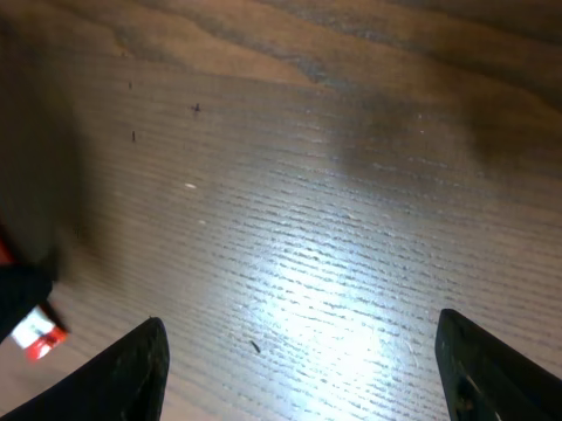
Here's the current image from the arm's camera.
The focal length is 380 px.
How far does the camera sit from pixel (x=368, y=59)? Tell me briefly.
Close to 14.0 centimetres.
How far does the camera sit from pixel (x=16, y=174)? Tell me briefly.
Close to 21.8 centimetres.
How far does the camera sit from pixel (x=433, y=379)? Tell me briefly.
Close to 15.7 centimetres.
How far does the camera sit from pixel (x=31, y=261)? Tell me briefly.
Close to 23.0 centimetres.
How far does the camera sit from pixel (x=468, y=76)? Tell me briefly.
Close to 12.9 centimetres.
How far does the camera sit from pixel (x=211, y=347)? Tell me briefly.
Close to 19.5 centimetres.
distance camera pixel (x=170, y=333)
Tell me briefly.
20.3 centimetres from the camera.
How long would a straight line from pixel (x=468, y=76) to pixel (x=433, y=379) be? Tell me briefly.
12.1 centimetres or so.
